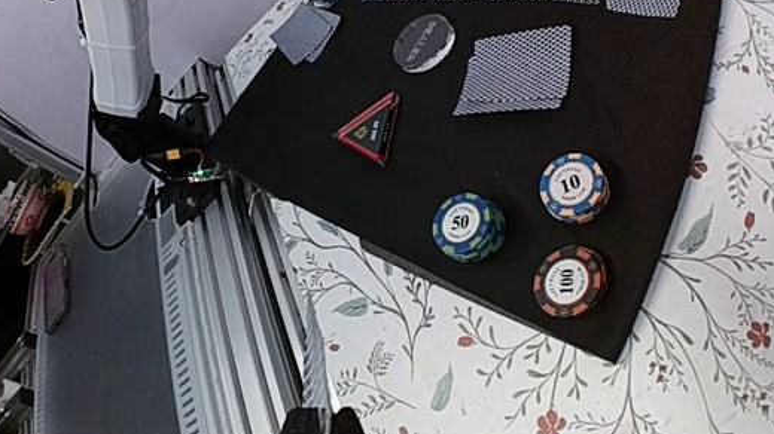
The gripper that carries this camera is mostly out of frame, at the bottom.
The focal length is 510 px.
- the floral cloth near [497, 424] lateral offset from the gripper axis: Right: 0.102 metres.
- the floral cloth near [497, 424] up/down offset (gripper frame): Down: 0.152 metres.
